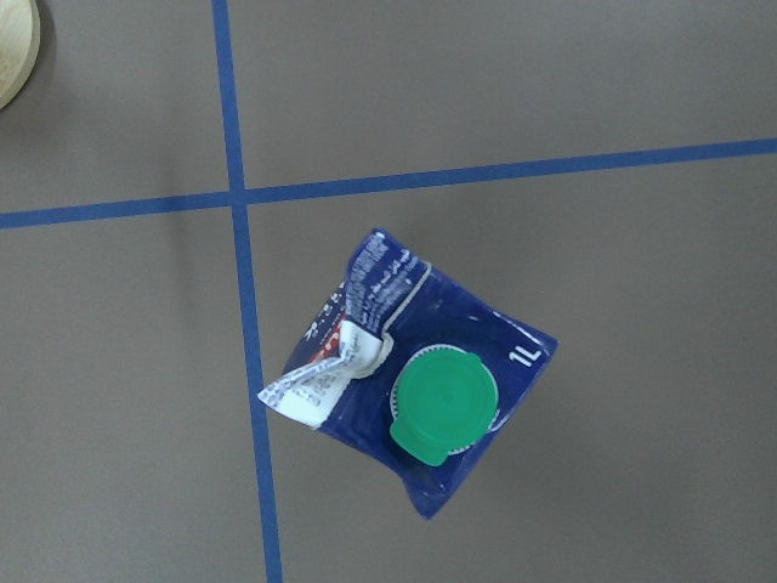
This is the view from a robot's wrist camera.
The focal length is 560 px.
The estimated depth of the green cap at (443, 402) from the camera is 0.171 m.
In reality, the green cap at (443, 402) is 0.036 m wide.
